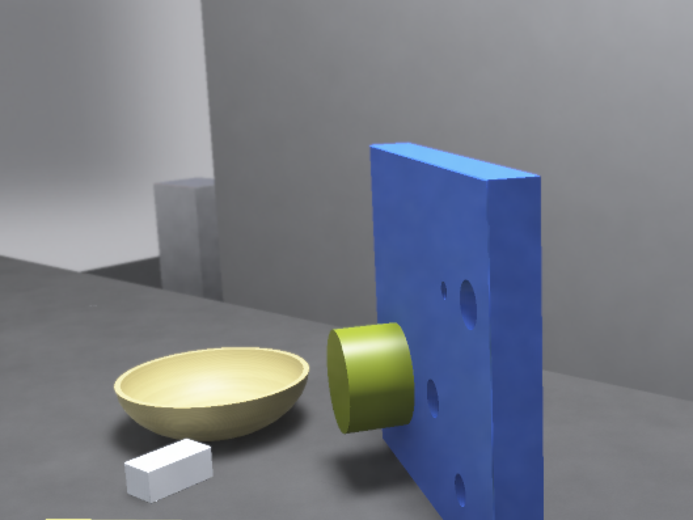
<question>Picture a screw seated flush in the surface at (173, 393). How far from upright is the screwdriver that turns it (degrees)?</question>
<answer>43°</answer>
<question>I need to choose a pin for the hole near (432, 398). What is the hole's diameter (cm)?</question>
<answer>1.7 cm</answer>
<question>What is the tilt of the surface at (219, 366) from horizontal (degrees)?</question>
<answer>64°</answer>
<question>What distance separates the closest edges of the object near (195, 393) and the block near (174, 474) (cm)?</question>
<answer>1.0 cm</answer>
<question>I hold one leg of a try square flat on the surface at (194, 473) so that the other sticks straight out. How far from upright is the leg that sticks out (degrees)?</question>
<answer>90°</answer>
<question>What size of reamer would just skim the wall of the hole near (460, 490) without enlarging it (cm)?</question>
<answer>1.3 cm</answer>
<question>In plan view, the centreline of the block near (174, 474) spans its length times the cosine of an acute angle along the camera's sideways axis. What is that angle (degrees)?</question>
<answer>46°</answer>
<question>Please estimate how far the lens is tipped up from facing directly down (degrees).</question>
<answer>79°</answer>
